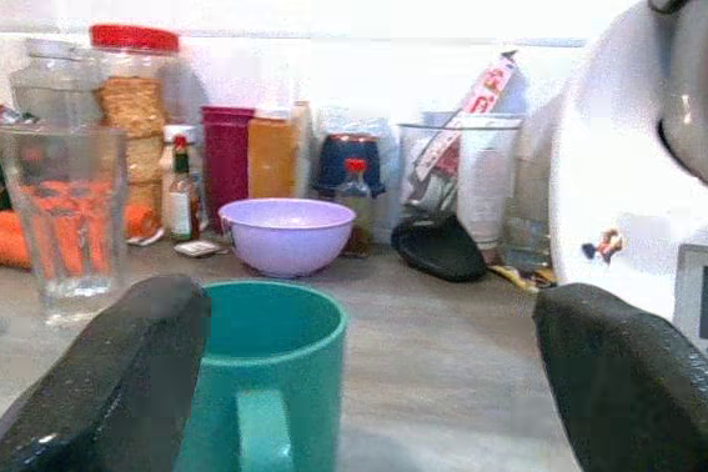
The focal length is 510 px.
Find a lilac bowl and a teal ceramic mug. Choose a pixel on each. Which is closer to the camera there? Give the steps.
Lilac bowl: at (285, 237), depth ≈ 47.4 cm
Teal ceramic mug: at (257, 456), depth ≈ 16.1 cm
Comparison: 16.1 < 47.4
Closer: teal ceramic mug
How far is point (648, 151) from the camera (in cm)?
37.4
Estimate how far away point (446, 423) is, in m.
0.29
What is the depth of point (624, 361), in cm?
7.2
